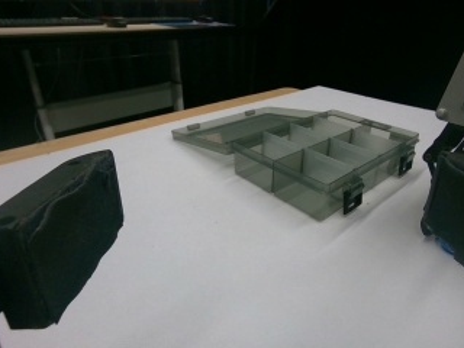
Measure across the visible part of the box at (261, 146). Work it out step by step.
Real size ~ 28.6 cm
Edges: (189, 126), (385, 181)
Apparent size = sqrt((385 - 189)**2 + (181 - 126)**2) = 204 px
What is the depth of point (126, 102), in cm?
159.3
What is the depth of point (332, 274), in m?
0.236
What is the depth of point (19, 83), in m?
1.387
